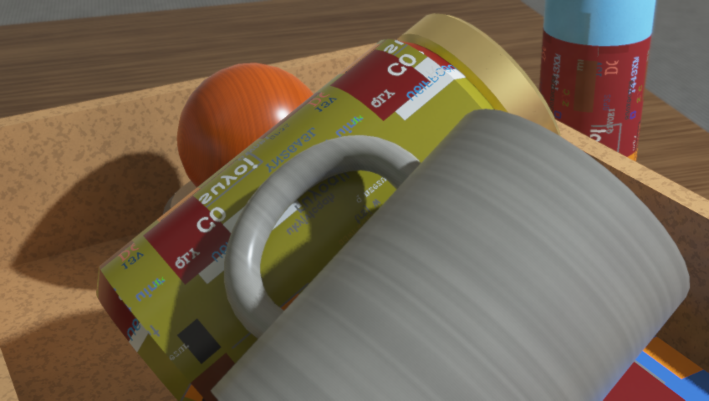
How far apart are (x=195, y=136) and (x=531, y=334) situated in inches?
9.13

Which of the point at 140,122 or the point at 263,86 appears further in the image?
the point at 140,122

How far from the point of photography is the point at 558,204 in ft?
0.687

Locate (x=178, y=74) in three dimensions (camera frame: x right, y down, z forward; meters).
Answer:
(-0.130, -0.093, 0.709)

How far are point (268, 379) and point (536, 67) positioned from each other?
0.535 metres

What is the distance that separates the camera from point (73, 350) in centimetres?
40.6

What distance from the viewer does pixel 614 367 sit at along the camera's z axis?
21.7 cm

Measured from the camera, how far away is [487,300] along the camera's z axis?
203mm

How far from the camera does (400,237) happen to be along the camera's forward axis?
0.709ft

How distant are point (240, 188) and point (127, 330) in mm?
51

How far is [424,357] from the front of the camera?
20.0 centimetres

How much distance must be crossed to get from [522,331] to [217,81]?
9.38 inches

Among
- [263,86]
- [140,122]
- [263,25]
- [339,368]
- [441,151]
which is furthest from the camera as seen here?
[263,25]

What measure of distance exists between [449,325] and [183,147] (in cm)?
23.4

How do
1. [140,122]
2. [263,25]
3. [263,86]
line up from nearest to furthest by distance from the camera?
[263,86] < [140,122] < [263,25]

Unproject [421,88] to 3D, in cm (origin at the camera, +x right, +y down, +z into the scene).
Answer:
(2.0, -3.3, 28.4)

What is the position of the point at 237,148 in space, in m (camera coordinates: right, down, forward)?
(-0.048, -0.022, 0.395)

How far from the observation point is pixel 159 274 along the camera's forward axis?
0.270 metres

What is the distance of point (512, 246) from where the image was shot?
0.207 meters

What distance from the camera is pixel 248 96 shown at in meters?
0.398

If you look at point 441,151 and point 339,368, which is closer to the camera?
point 339,368

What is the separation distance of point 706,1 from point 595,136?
10.950ft
